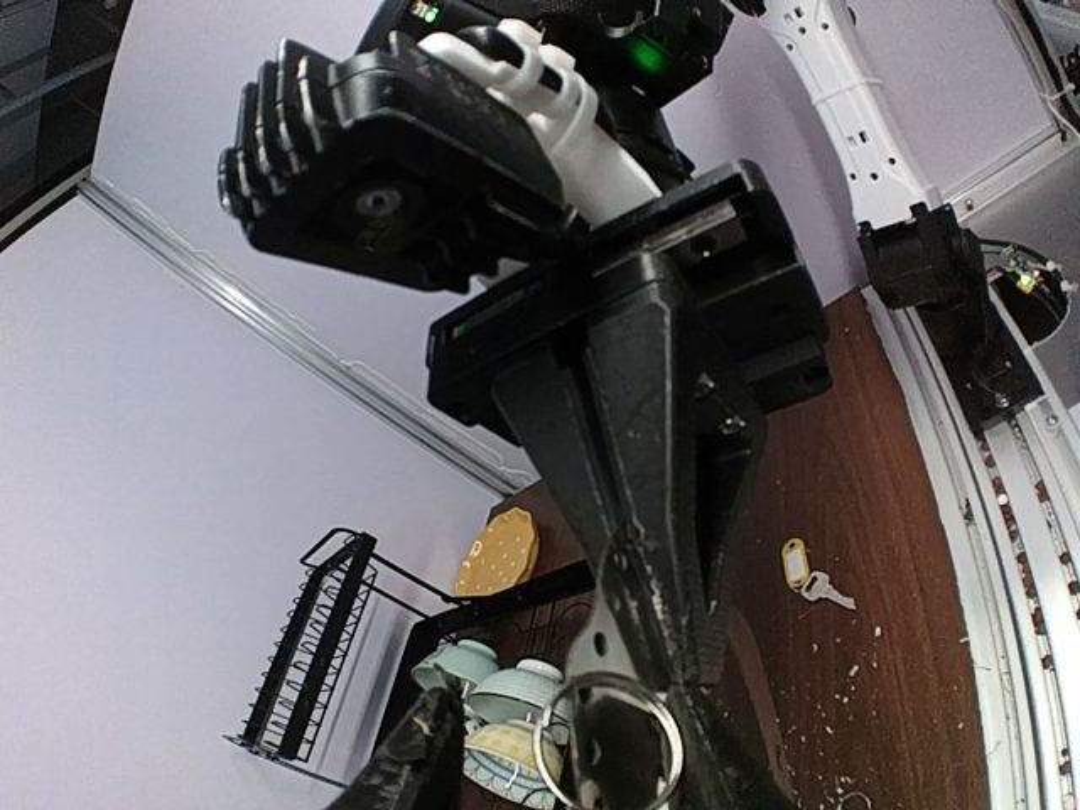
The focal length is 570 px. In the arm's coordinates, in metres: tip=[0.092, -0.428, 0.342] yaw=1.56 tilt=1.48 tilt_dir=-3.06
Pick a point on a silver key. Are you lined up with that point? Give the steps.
Silver key: at (815, 589)
Going straight down, the gripper lands: below the picture
Error right in the picture ≈ -0.037 m
Error up in the picture ≈ 0.228 m
Picture right, in the arm's axes = (cos(yaw), sin(yaw)) = (cos(1.56), sin(1.56)) = (0.011, 1.000)
Picture up, in the arm's axes = (-sin(yaw), cos(yaw)) = (-1.000, 0.011)
Move = error right × picture right + error up × picture up = -0.037 × (0.011, 1.000) + 0.228 × (-1.000, 0.011) = (-0.228, -0.034) m
Target = tip + move = (0.092, -0.428) + (-0.228, -0.034) = (-0.136, -0.462) m
Length of the move = √((-0.228)² + (-0.034)²) = 0.231 m
Lined up (within 0.02 m)? 0.231 ≥ 0.02, so no
